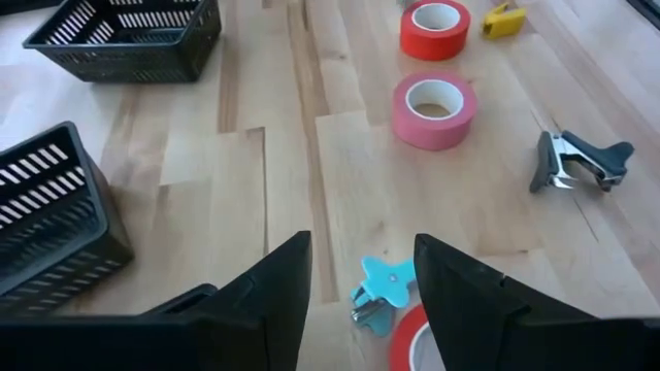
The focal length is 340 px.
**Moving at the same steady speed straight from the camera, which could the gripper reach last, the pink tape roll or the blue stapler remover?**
the pink tape roll

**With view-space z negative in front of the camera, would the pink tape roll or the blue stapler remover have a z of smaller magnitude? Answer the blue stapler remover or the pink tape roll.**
the blue stapler remover

